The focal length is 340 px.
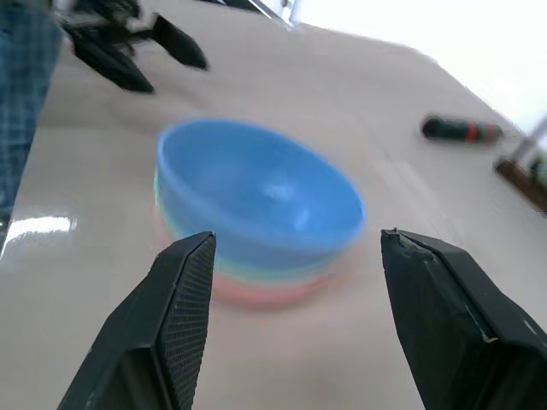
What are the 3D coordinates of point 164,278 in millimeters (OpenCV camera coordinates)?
(-22, 15, 70)

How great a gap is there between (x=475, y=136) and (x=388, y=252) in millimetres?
511

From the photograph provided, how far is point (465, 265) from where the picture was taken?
0.230ft

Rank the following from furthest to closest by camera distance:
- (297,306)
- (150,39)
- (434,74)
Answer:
(434,74) > (150,39) > (297,306)

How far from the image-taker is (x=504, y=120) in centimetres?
65.3

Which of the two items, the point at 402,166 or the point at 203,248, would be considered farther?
the point at 402,166

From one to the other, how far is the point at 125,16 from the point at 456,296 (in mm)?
353

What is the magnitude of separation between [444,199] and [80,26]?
40.9cm

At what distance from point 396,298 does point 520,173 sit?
51.0 centimetres

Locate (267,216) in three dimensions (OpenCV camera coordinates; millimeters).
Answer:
(-1, 9, 272)

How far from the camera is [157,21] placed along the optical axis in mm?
332

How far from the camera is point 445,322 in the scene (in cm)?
6.4

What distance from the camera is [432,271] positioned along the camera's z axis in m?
0.071

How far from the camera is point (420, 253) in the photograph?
0.077 m

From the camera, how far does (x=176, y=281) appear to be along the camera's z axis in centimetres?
6.9

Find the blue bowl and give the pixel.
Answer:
(257, 193)

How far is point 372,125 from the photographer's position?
0.481 meters
